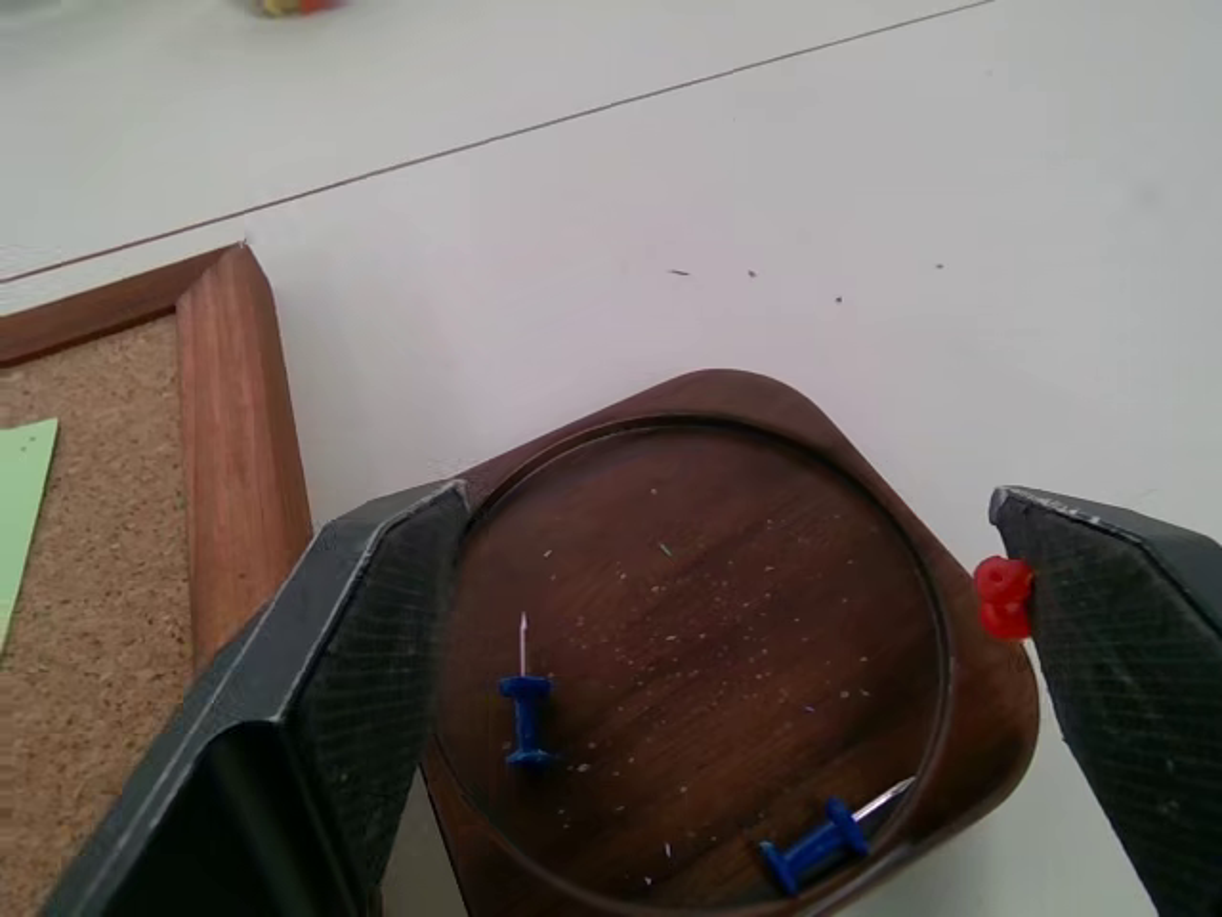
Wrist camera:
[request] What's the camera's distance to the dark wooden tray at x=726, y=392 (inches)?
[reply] 6.2
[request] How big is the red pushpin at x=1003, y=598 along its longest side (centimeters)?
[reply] 1.1
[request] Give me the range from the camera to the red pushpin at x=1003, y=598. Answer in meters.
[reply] 0.097
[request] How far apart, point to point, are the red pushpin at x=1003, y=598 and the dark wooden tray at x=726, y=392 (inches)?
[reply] 2.9
